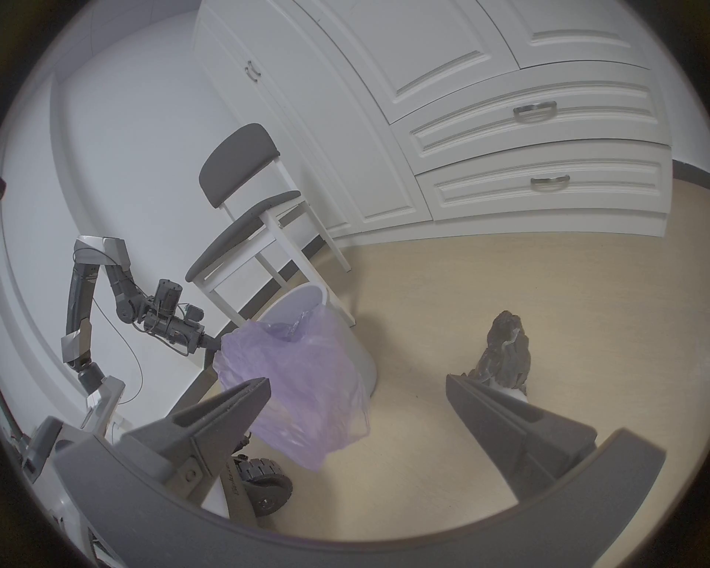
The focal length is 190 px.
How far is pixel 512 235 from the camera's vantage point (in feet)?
1.624

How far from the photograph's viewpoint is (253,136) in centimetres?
56.7

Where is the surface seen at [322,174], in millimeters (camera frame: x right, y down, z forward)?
(-152, -520, 823)

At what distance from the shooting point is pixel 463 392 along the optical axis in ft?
0.241

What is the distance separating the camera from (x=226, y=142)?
0.572 meters

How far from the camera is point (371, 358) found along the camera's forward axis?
44.0 cm

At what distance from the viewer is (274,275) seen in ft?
3.021

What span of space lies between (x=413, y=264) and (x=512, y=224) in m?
0.362

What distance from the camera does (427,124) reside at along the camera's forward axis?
42.2 centimetres

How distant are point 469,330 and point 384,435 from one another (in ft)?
0.917

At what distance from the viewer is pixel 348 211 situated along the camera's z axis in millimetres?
921

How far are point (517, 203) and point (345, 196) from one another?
2.270 feet

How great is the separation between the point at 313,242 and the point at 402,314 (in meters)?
1.112

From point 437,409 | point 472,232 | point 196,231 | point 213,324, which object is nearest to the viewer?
point 437,409

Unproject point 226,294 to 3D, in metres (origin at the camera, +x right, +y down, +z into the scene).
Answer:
(-0.825, 0.063, 1.090)

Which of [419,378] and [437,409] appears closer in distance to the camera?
[437,409]

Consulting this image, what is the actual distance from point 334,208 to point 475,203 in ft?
2.240

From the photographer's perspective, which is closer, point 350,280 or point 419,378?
point 419,378

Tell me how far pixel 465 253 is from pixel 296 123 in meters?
0.857

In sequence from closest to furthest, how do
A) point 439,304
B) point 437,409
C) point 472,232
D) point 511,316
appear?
point 511,316
point 437,409
point 439,304
point 472,232

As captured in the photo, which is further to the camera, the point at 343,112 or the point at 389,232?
the point at 389,232

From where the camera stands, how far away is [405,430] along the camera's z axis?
29.5 centimetres

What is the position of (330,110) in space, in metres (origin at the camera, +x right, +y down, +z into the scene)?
(-0.089, -0.629, 0.541)
